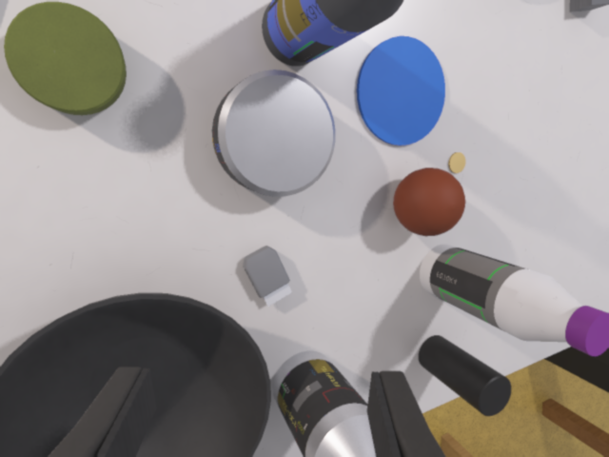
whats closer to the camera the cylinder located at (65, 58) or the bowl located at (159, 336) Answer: the cylinder
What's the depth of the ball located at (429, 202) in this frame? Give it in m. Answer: about 0.293m
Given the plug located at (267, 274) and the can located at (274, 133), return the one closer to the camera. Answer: the can
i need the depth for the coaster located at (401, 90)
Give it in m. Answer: about 0.319m
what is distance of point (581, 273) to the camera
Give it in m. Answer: about 0.466m
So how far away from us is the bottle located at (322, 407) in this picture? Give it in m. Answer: about 0.268m
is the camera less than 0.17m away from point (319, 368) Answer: no
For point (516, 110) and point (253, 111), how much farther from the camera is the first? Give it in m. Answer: about 0.131m
